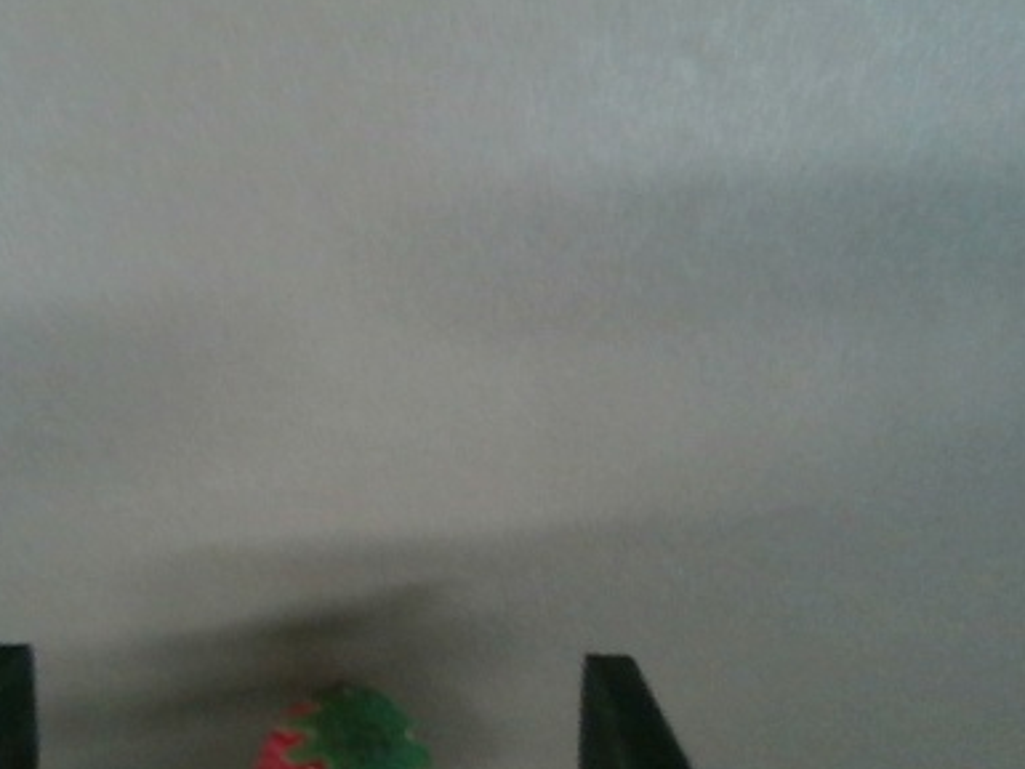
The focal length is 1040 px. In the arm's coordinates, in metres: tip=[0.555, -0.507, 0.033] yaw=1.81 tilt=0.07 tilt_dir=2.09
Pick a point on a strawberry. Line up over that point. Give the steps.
Strawberry: pixel (344, 759)
Spot straight below the gripper: (308, 633)
Offset right in the picture ≈ 0.006 m
Offset up in the picture ≈ -0.017 m
Picture right, in the arm's axes = (cos(yaw), sin(yaw)) = (cos(1.81), sin(1.81)) = (-0.237, 0.972)
Picture up, in the arm's axes = (-sin(yaw), cos(yaw)) = (-0.972, -0.237)
Move = offset right × picture right + offset up × picture up = 0.006 × (-0.237, 0.972) + (-0.017) × (-0.972, -0.237) = (0.015, 0.010) m
New position = tip + move = (0.555, -0.507) + (0.015, 0.010) = (0.570, -0.497) m
Length of the move = √(0.015² + 0.010²) = 0.018 m
Lined up already (within 0.02 m)? 0.018 < 0.02, so yes
